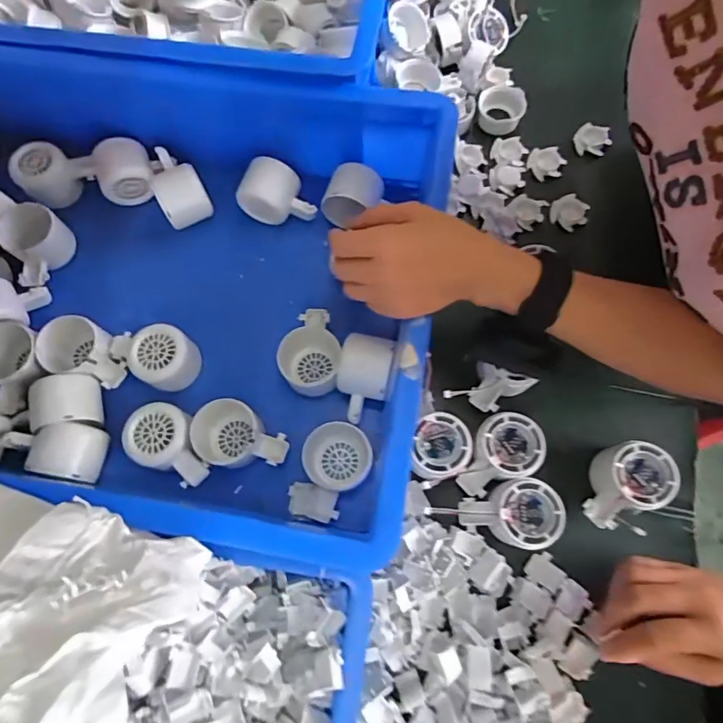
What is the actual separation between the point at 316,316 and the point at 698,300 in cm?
31.6

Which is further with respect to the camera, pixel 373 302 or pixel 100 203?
pixel 100 203

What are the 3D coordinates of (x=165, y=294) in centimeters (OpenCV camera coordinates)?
(-21.0, -7.1, 52.2)

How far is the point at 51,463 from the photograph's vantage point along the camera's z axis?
1.373 ft

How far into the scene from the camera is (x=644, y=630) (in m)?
0.358

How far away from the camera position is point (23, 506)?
13.00 inches

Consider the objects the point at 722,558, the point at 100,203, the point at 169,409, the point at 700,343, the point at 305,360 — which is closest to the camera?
the point at 700,343

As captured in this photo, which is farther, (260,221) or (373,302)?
(260,221)

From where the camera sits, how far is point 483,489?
446mm

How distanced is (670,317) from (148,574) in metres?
0.381

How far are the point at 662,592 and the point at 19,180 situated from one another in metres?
0.716

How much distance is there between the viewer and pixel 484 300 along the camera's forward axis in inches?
14.79

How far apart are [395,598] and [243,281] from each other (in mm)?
348

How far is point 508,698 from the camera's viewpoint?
1.281 feet

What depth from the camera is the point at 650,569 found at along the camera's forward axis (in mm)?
387

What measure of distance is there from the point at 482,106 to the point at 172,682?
2.125 feet

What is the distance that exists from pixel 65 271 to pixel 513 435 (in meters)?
0.491

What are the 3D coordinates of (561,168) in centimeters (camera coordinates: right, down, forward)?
(23.4, -22.5, 56.9)

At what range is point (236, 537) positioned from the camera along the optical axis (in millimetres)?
341

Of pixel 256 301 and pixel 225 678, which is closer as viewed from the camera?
pixel 225 678

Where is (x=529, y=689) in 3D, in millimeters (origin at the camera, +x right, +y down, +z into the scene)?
(137, 268, 399)

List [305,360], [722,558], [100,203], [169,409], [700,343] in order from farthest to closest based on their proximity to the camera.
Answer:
[722,558], [100,203], [305,360], [169,409], [700,343]

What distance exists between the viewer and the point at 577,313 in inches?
14.32
